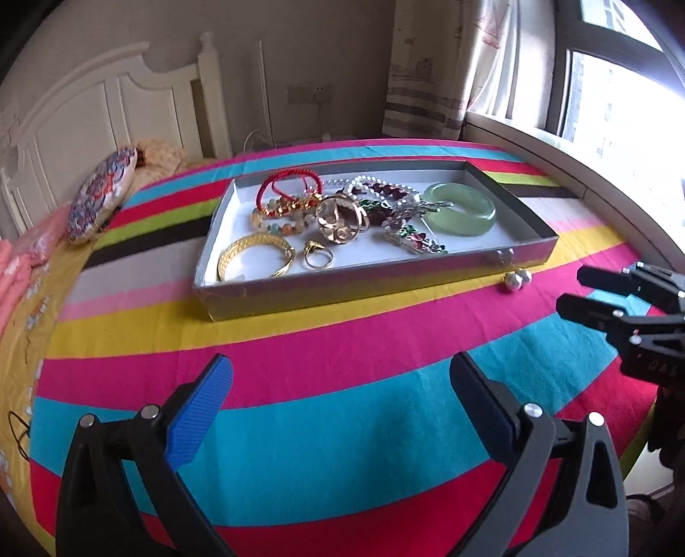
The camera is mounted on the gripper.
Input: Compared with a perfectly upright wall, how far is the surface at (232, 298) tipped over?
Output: Approximately 1 degree
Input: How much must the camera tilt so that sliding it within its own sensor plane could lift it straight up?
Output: Approximately 45 degrees
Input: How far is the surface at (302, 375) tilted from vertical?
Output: Approximately 90 degrees
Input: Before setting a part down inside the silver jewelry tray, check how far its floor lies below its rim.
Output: Approximately 29 mm
